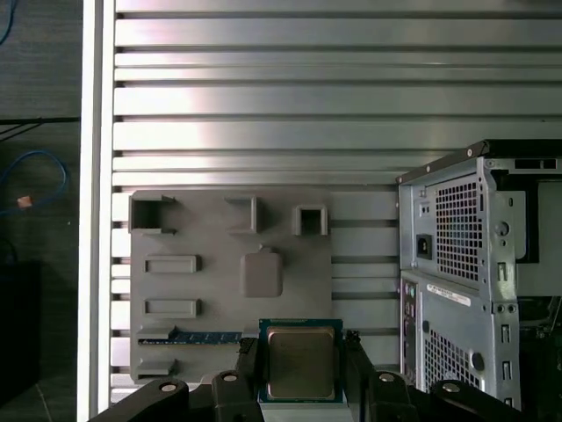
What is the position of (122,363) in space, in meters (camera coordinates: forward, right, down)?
(0.380, -0.176, 0.164)

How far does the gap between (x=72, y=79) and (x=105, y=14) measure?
3.495ft

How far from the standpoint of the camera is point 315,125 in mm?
390

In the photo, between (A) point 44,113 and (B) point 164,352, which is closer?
(B) point 164,352

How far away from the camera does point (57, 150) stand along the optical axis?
1.25 m

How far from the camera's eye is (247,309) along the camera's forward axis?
14.82 inches

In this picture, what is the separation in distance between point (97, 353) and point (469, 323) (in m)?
0.38

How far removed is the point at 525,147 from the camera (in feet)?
0.71

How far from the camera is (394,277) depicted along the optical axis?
38.5cm

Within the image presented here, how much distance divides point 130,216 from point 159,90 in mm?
152

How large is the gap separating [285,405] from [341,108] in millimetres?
326

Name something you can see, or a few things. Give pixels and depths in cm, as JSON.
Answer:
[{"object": "green memory stick", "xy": [198, 337], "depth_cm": 36.2}, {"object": "cpu", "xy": [301, 362], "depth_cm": 15.1}]

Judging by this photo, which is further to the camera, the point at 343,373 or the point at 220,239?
the point at 220,239

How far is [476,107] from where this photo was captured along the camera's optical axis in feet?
1.28

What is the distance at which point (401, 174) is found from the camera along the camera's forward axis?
0.39 meters

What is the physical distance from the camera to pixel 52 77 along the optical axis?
1.26m

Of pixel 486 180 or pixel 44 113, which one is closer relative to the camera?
pixel 486 180

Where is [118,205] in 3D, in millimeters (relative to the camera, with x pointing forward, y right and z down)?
(387, -182, -11)
